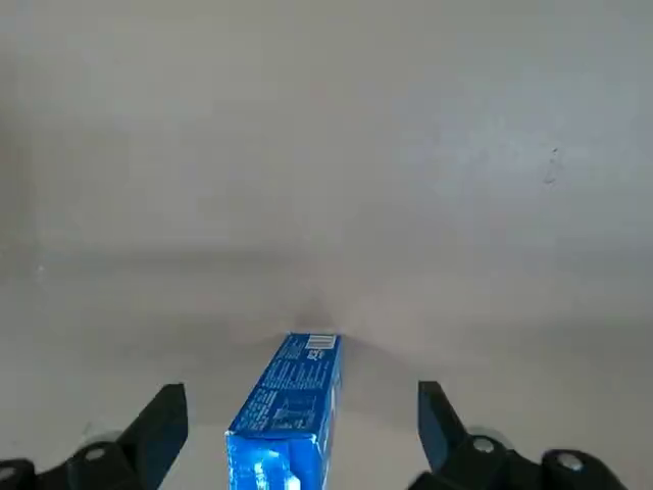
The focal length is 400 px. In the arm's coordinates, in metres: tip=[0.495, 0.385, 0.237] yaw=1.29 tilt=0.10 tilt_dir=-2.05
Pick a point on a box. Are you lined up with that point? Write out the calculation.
Box: pixel (280, 436)
Spot straight below the gripper: (342, 280)
Gap right in the image ≈ -0.024 m
Gap up in the image ≈ -0.057 m
Image right, in the arm's axes = (cos(yaw), sin(yaw)) = (cos(1.29), sin(1.29)) = (0.277, 0.961)
Image up, in the arm's axes = (-sin(yaw), cos(yaw)) = (-0.961, 0.277)
Move = gap right · image right + gap up · image up = -0.024 · (0.277, 0.961) + (-0.057) · (-0.961, 0.277) = (0.048, -0.039) m
Goal = tip + move = (0.495, 0.385) + (0.048, -0.039) = (0.543, 0.346) m
Distance to move = √(0.048² + (-0.039)²) = 0.062 m
Lined up (within 0.02 m)? 0.062 ≥ 0.02, so no
